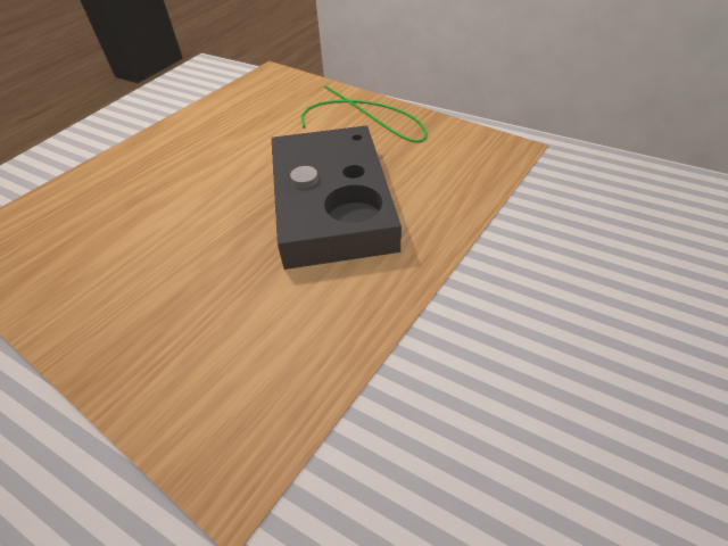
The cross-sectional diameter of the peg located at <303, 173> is 0.9 inches.
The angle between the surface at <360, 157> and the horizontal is 0 degrees.
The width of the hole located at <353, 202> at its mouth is 1.8 inches.
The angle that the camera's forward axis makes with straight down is 42 degrees.
